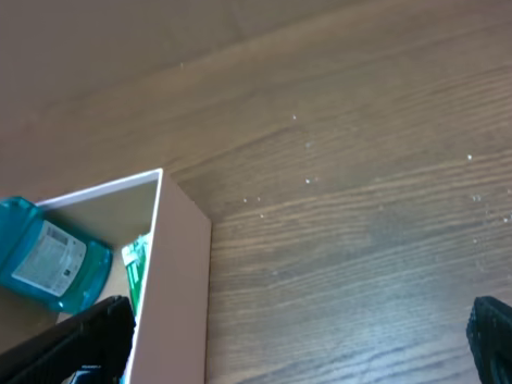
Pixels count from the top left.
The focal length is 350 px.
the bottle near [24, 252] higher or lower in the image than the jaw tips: Higher.
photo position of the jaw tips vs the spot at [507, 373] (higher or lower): Higher.
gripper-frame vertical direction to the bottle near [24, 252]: Down.
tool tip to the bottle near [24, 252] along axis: 7.4 inches.
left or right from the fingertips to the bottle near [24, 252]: Left.
